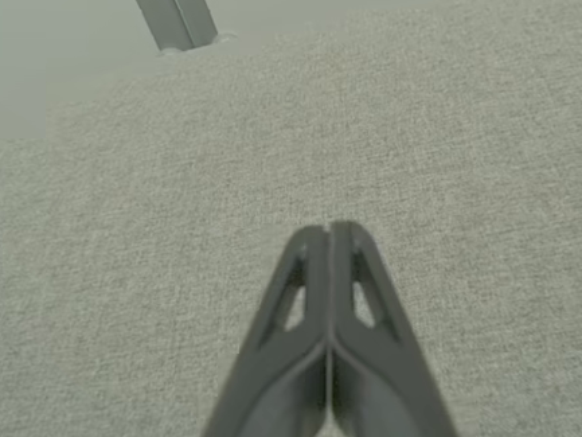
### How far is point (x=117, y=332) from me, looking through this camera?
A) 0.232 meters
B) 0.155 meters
A

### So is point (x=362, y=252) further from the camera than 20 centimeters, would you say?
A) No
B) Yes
A

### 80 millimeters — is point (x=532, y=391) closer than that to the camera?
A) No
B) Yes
A

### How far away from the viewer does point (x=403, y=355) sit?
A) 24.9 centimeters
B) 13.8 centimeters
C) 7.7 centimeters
C

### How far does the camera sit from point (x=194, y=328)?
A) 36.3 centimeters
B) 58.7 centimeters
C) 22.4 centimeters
C

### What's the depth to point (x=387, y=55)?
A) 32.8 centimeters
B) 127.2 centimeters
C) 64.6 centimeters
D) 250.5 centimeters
A

